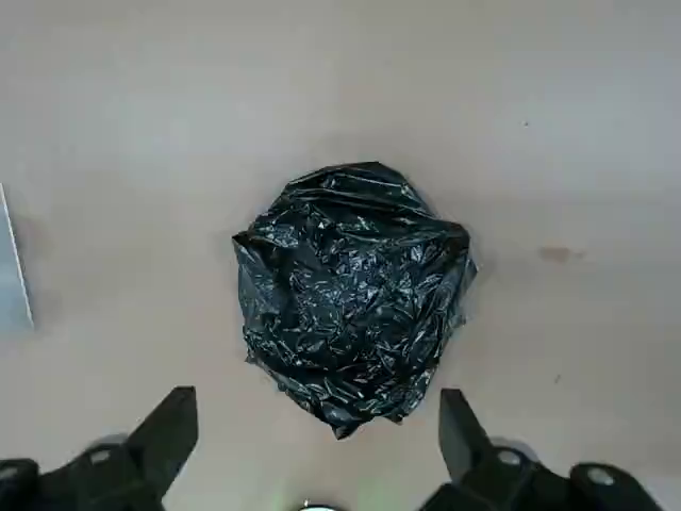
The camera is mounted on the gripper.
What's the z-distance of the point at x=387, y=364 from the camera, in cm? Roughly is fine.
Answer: 63 cm
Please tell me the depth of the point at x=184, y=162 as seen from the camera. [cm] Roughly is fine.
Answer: 58 cm
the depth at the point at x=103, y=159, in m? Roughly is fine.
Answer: 0.58 m
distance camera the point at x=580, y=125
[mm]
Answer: 560 mm
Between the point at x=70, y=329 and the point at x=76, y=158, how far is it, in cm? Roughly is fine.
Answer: 27 cm
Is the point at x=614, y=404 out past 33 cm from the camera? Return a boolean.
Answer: True
